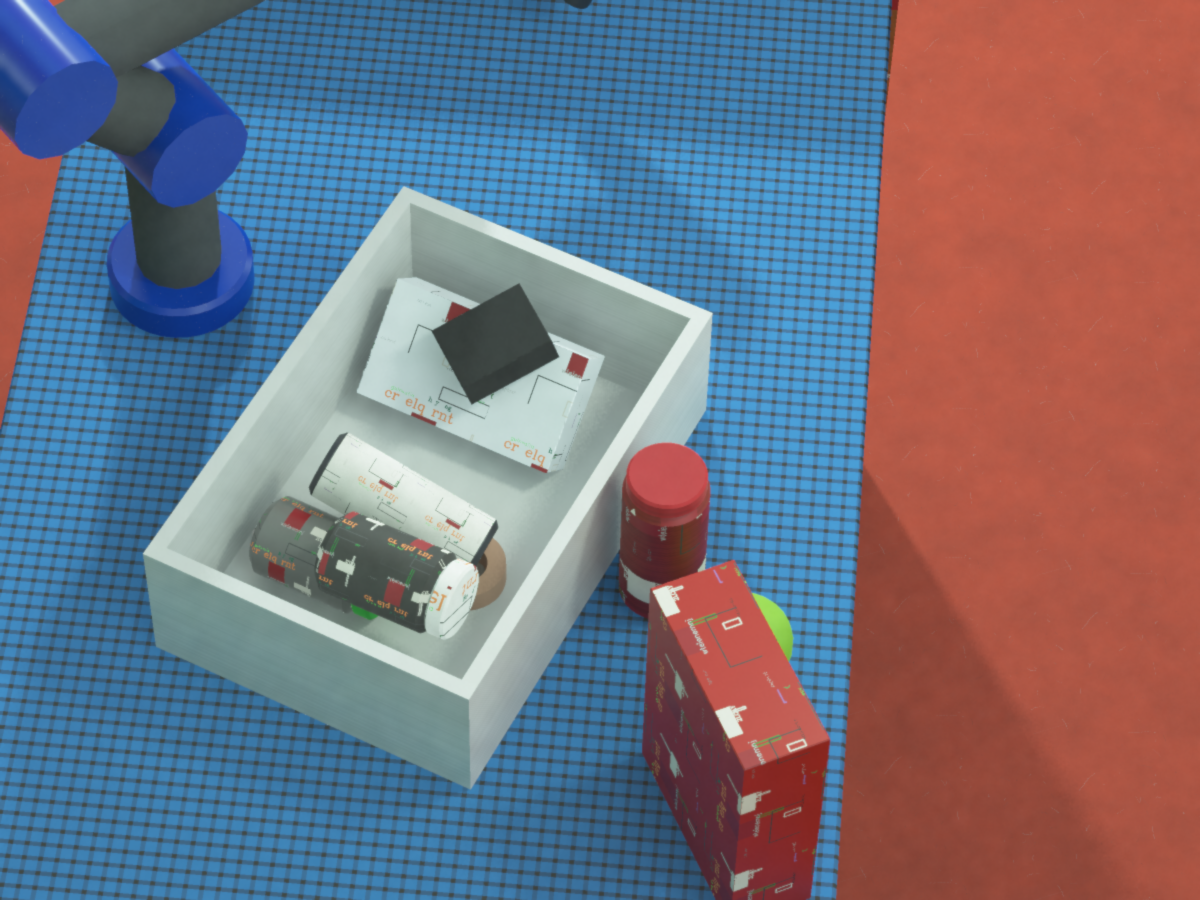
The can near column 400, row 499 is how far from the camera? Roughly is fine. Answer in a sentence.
The can near column 400, row 499 sits about 9 feet away.
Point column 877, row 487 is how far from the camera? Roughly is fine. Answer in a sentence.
Point column 877, row 487 sits about 13 feet away.
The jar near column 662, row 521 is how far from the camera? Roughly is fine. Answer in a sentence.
The jar near column 662, row 521 sits about 9 feet away.
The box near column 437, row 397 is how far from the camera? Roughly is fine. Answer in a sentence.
The box near column 437, row 397 sits about 9 feet away.
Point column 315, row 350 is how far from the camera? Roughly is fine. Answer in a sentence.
Point column 315, row 350 sits about 9 feet away.
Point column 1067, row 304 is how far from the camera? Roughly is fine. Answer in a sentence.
Point column 1067, row 304 sits about 13 feet away.
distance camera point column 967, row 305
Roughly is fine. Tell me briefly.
Close to 13 feet.
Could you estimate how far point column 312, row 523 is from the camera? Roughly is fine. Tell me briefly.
9 feet or so.
